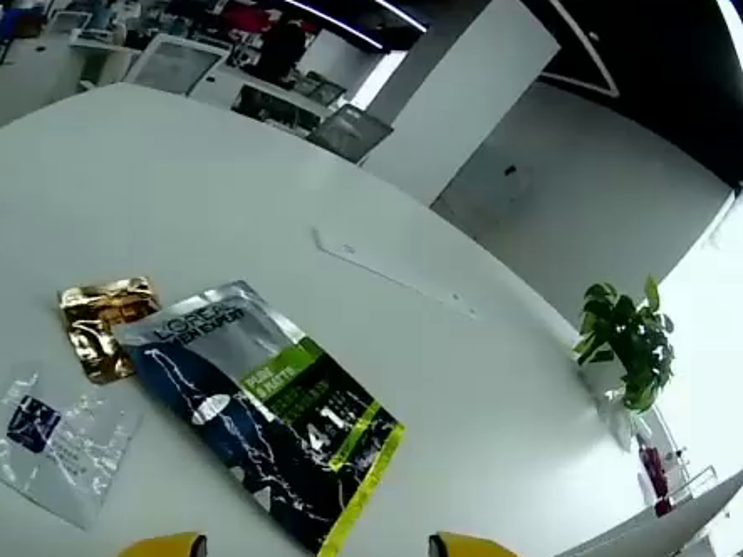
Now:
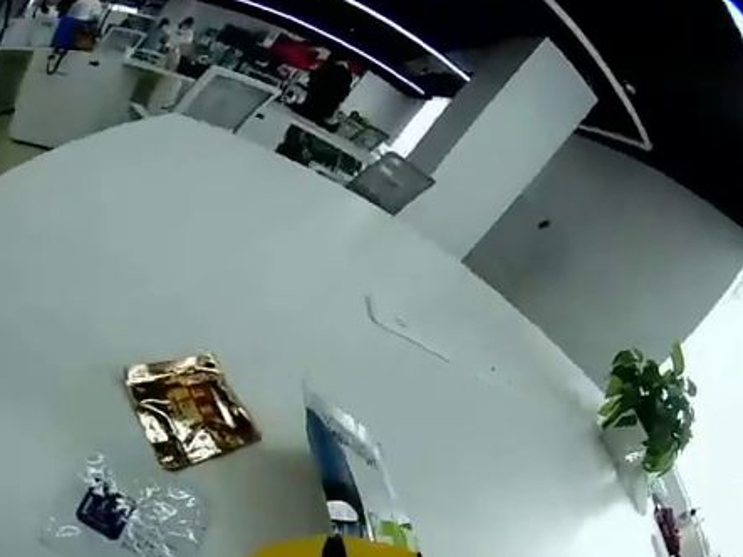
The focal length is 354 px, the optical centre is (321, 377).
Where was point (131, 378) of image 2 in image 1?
[65, 301]
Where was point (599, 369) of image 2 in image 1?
[571, 307]
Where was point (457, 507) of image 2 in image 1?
[415, 421]
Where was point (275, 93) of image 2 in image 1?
[225, 54]
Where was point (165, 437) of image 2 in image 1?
[94, 354]
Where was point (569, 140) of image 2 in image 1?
[532, 87]
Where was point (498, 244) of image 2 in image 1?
[464, 191]
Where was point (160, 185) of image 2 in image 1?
[103, 143]
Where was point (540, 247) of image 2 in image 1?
[507, 192]
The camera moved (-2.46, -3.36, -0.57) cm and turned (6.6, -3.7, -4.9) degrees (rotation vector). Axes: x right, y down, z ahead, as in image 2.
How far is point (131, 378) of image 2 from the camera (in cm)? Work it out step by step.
Match in image 1: (65, 301)
Lens distortion: too large to triangulate
Estimated depth ≈ 17.6 cm
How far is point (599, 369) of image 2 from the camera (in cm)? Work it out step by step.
Match in image 1: (571, 307)
Lens distortion: too large to triangulate
Estimated depth ≈ 197.9 cm
